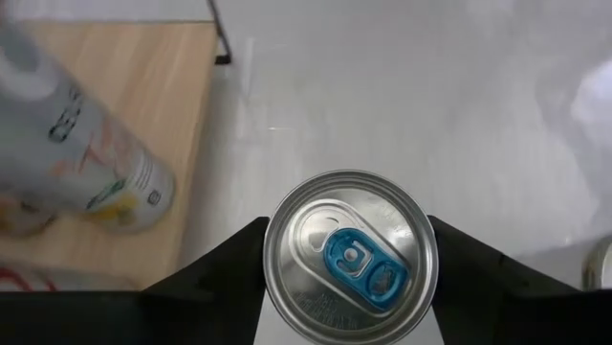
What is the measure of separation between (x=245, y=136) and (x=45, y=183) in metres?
0.174

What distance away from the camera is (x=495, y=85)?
0.309 m

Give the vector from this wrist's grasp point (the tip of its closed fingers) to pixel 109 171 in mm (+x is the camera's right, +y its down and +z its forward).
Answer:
(-106, -21, 38)

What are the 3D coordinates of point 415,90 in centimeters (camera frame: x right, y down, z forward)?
(10.6, -8.4, 30.7)

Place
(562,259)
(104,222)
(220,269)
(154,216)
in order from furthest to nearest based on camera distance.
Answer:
1. (562,259)
2. (154,216)
3. (104,222)
4. (220,269)

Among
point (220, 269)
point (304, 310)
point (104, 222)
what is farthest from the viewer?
point (104, 222)

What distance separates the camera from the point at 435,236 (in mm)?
88

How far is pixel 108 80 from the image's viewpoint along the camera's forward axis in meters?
0.255

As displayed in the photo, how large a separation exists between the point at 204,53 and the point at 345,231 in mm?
227

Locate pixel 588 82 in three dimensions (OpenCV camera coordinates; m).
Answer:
(0.282, -0.093, 0.309)

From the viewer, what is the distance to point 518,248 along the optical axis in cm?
24.3

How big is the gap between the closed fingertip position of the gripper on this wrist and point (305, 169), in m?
0.166

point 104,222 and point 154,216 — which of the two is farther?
point 154,216

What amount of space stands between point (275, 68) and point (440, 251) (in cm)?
28.1

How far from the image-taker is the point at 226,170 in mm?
274

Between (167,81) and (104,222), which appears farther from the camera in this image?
(167,81)

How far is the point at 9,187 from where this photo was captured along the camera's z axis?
0.395 ft

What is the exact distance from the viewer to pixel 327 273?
0.100m

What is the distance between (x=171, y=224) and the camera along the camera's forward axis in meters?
0.206

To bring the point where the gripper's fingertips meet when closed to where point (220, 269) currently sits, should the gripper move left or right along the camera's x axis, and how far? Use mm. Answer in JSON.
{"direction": "left", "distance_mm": 29}

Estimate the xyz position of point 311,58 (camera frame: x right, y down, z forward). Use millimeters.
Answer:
(3, -122, 325)

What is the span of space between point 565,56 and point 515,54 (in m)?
0.051

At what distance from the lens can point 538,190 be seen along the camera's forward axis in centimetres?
26.3

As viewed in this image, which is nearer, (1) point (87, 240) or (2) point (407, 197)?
(2) point (407, 197)

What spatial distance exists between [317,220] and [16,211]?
0.635 feet

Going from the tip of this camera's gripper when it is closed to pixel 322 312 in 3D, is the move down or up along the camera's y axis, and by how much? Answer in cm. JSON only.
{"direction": "down", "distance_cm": 2.4}

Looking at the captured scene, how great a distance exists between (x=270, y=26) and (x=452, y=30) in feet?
0.665
